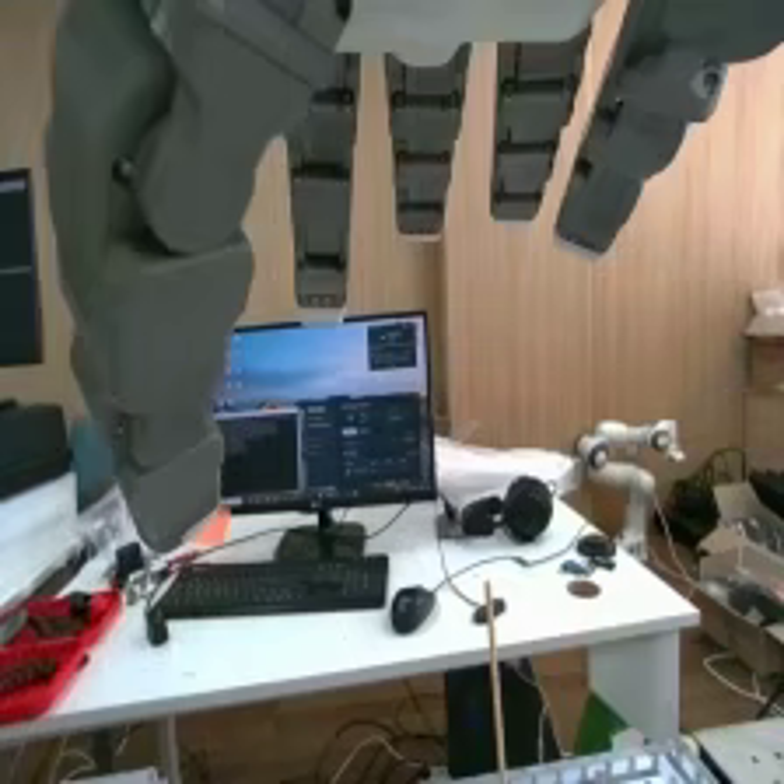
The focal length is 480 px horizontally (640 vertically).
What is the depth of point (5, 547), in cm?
103.2
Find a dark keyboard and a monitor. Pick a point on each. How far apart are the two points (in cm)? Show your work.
Dark keyboard: pixel (316, 586), depth: about 92.2 cm
Monitor: pixel (313, 418), depth: about 108.7 cm
Gap across the image: about 23.9 cm
Depth gap = 108.7 - 92.2 = 16.5 cm
Distance = sqrt(gap across the image^2 + depth gap^2) = sqrt(23.9^2 + 16.5^2) = 29.0 cm
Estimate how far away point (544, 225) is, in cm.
263.5
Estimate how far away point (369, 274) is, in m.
2.854
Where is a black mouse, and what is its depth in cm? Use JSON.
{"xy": [411, 607], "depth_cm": 80.9}
